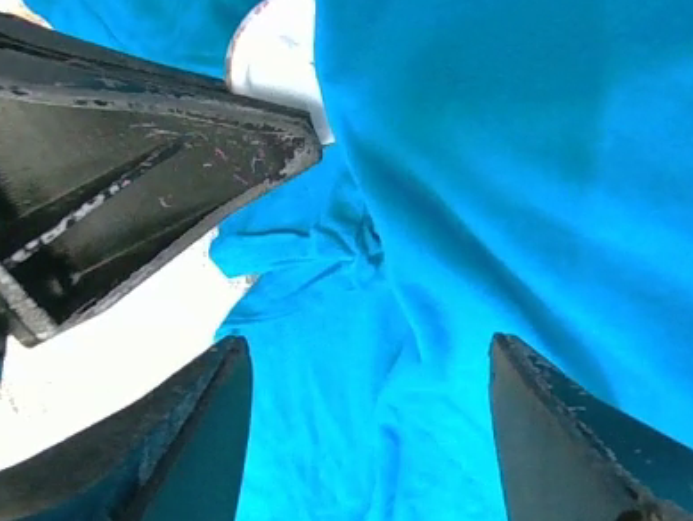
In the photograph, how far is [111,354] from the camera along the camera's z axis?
370mm

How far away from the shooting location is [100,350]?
0.373 meters

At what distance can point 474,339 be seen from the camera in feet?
0.856

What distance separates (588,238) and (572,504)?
154 mm

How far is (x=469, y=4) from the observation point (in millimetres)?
217

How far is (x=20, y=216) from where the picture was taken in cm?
18.3

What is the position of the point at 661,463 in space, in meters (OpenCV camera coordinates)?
(0.034, 0.022, 0.083)

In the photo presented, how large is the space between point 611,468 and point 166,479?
0.165ft

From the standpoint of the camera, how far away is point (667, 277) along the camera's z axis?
22.3 cm

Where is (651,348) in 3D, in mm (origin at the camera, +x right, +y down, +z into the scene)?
(94, 27, 233)

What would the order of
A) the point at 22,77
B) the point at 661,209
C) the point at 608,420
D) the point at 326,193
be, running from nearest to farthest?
the point at 608,420 < the point at 22,77 < the point at 661,209 < the point at 326,193

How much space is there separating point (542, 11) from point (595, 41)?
0.056ft

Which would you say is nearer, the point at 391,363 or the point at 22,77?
the point at 22,77

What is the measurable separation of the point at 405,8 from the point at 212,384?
141 mm

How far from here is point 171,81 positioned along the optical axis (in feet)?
0.616

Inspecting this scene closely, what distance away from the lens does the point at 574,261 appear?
23.5 cm

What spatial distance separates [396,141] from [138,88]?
0.281ft

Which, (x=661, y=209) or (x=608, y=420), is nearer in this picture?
(x=608, y=420)

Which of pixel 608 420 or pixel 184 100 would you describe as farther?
pixel 184 100

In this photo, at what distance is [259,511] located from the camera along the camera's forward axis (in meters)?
0.355

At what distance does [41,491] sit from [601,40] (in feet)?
0.606

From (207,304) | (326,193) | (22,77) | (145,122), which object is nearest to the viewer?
(22,77)

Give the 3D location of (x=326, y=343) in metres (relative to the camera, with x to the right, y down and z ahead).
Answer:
(-0.007, 0.032, 0.297)
